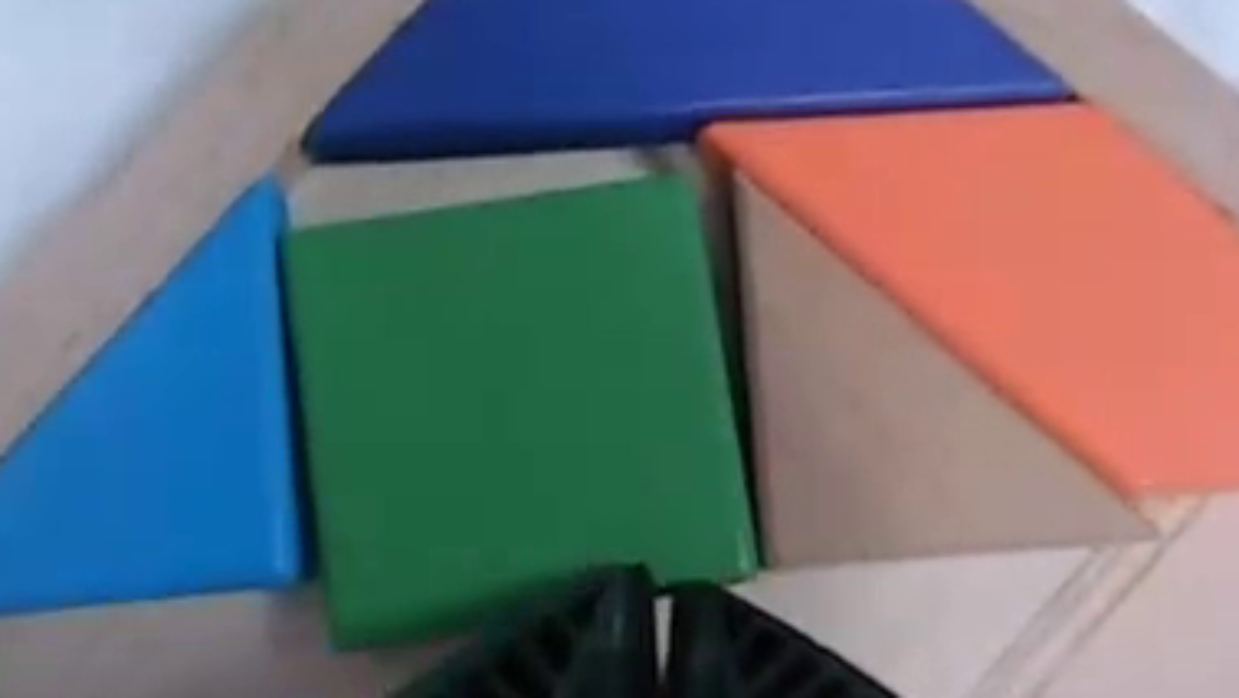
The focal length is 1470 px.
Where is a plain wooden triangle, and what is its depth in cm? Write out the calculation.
Position in the image: (893, 457)
Edge pixels: (769, 562), (947, 352)
Size in pixels = sqrt((947 - 769)^2 + (562 - 352)^2) = 275 px
True size: about 2.3 cm
Distance from the camera = focal length * true size / size in pixels = 1470 * 2.3 / 275 = 12.3 cm
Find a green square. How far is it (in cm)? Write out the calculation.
Position in the image: (512, 375)
Edge pixels: (307, 441), (725, 377)
Size in pixels = sqrt((725 - 307)^2 + (441 - 377)^2) = 423 px
True size: about 3.4 cm
Distance from the camera = focal length * true size / size in pixels = 1470 * 3.4 / 423 = 11.8 cm
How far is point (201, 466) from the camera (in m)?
0.118
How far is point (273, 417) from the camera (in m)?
0.119
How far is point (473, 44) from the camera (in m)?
0.124
